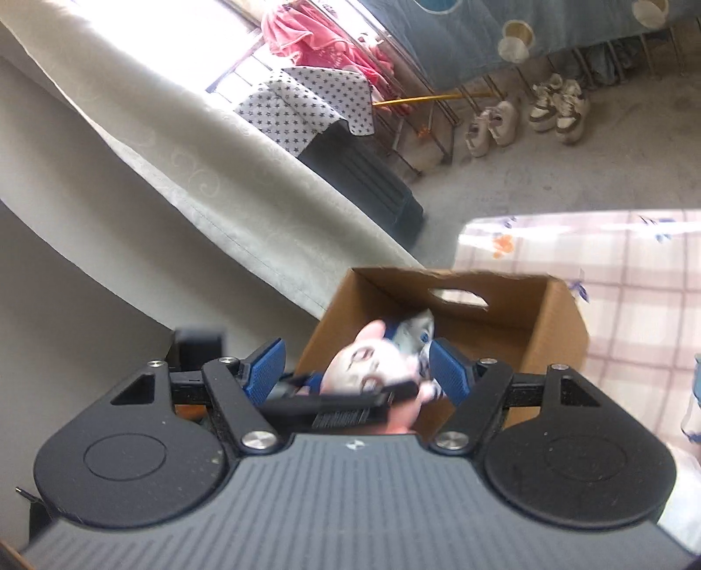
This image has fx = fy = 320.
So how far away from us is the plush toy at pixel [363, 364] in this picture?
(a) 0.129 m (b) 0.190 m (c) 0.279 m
c

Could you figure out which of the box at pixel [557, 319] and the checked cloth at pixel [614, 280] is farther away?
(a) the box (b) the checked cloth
b

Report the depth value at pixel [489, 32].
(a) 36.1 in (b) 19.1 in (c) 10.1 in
a

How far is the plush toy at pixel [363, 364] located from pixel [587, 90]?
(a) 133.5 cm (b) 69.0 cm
a

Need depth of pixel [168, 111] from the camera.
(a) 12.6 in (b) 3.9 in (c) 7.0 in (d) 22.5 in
d

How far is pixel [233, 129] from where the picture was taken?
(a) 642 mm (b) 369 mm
a

